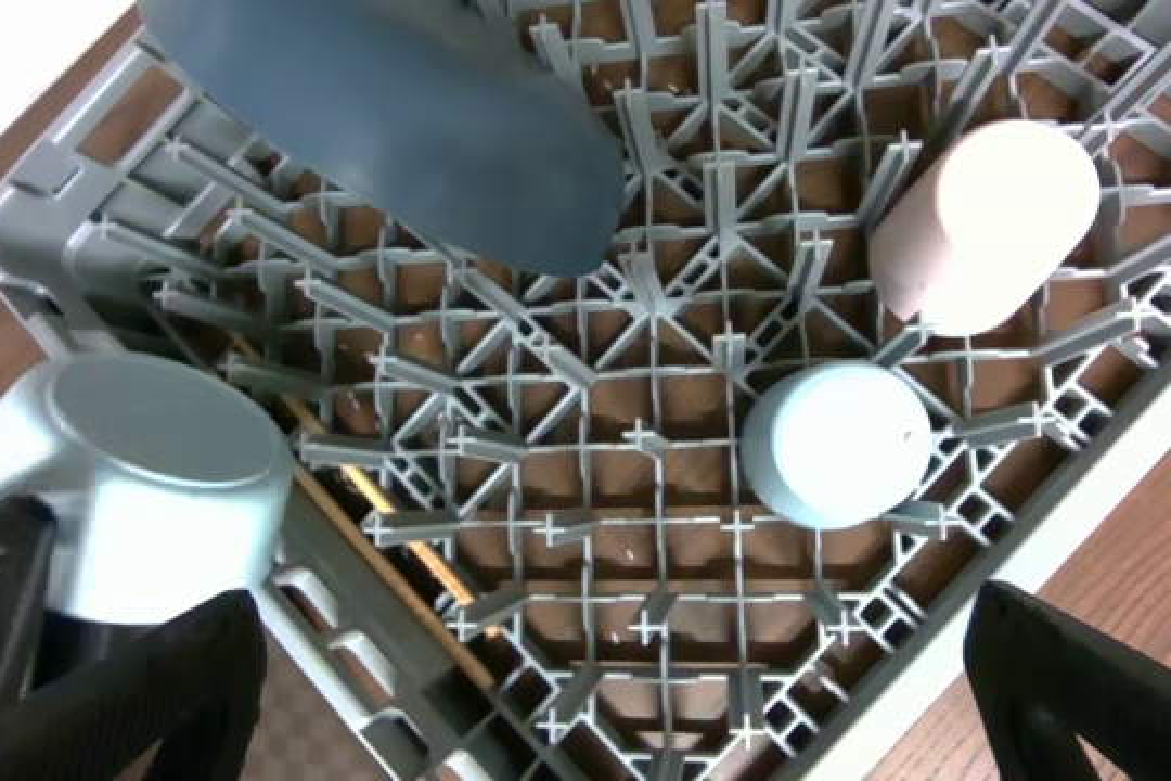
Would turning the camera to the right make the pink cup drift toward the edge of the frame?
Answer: no
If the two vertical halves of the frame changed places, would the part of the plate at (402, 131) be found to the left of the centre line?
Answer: no
